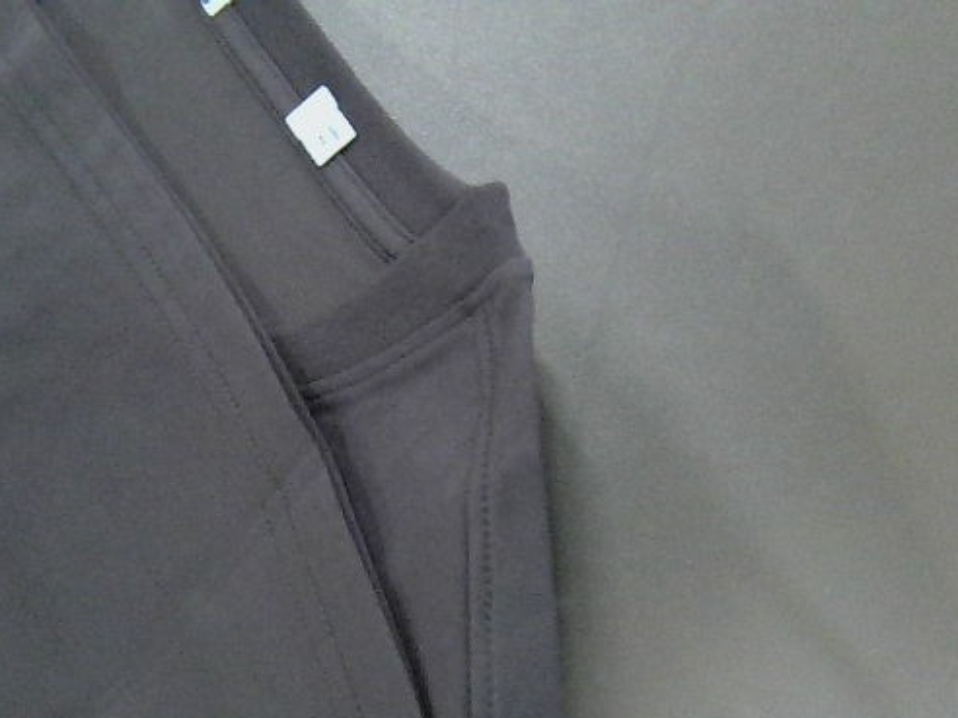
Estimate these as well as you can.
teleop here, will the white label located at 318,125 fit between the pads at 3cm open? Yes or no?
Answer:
Yes.
